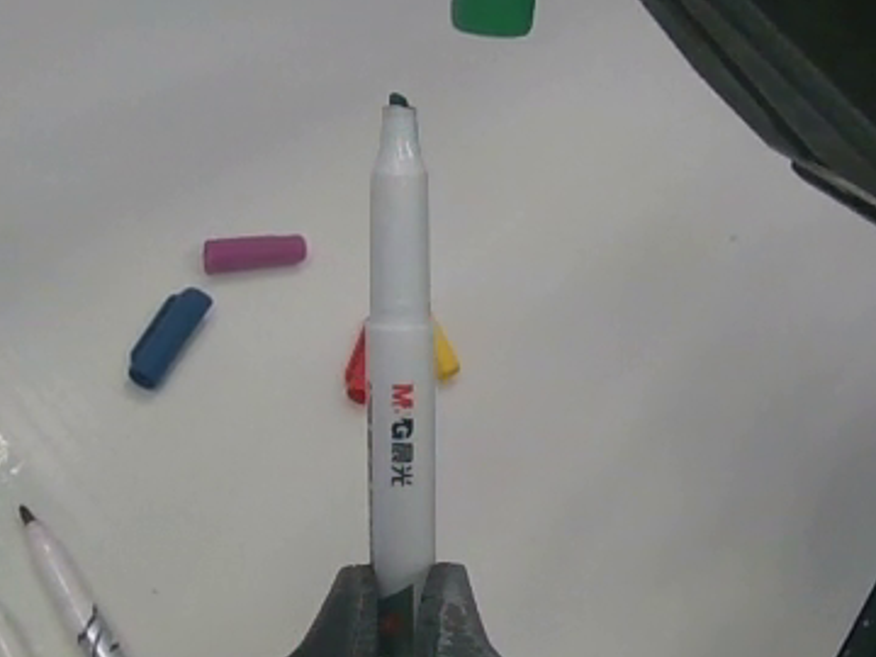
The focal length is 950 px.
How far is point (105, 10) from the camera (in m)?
0.393
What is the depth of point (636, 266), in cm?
48.0
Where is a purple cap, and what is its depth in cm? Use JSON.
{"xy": [234, 254], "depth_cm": 35.8}
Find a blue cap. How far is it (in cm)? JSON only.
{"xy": [181, 315], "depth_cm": 33.5}
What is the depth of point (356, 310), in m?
0.383
